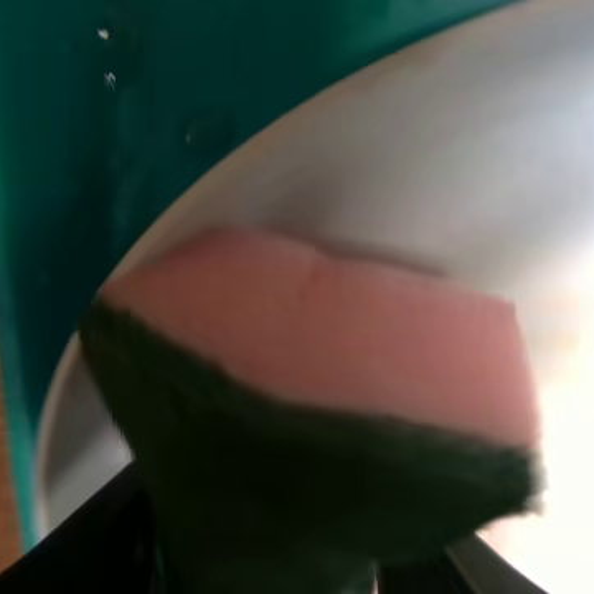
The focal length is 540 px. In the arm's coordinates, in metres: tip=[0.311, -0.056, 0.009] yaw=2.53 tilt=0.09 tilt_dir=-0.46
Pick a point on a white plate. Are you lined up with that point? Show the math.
White plate: pixel (546, 159)
Where the gripper would land: (258, 487)
Gap right in the image ≈ 0.043 m
Gap up in the image ≈ 0.056 m
Image right, in the arm's axes = (cos(yaw), sin(yaw)) = (cos(2.53), sin(2.53)) = (-0.819, 0.574)
Image up, in the arm's axes = (-sin(yaw), cos(yaw)) = (-0.574, -0.819)
Move = gap right × image right + gap up × image up = 0.043 × (-0.819, 0.574) + 0.056 × (-0.574, -0.819) = (-0.067, -0.021) m
Goal = tip + move = (0.311, -0.056) + (-0.067, -0.021) = (0.244, -0.077) m
Distance to move = √((-0.067)² + (-0.021)²) = 0.070 m
Lined up (within 0.02 m)? 0.070 ≥ 0.02, so no
